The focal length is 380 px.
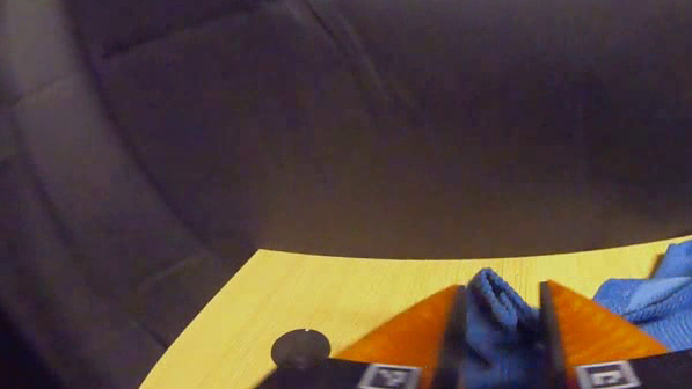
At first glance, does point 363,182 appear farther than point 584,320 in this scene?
Yes

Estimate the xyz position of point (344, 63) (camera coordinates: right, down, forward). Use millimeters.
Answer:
(-5, -103, 249)

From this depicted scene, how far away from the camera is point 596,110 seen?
0.193 metres

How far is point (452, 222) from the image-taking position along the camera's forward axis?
0.297m

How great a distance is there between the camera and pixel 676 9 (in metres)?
0.129

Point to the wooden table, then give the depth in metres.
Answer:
(303, 298), 0.352 metres

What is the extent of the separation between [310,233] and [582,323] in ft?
0.989

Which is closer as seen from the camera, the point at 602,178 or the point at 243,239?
the point at 602,178

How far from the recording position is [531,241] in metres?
0.282

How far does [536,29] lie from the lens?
0.592ft

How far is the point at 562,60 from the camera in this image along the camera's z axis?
184mm

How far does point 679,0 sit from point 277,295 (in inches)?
17.30

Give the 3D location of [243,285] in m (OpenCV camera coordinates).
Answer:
(-0.121, 0.115, 0.395)

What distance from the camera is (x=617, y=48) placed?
6.42 inches

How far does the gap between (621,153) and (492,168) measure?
3.79 inches

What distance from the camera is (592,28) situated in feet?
0.537

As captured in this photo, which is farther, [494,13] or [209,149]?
[209,149]

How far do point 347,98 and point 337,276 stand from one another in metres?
0.198
